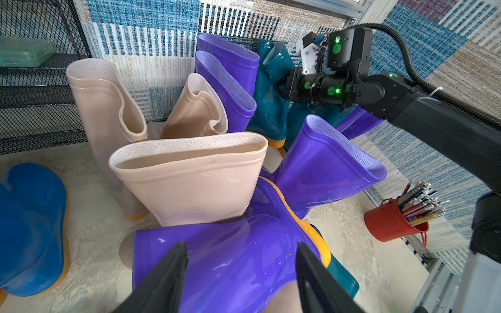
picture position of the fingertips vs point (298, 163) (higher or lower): Lower
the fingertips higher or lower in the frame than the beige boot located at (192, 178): Lower
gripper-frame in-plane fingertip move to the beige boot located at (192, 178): Left 0.056 m; down 0.025 m
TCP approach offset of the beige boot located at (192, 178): 0.100 m
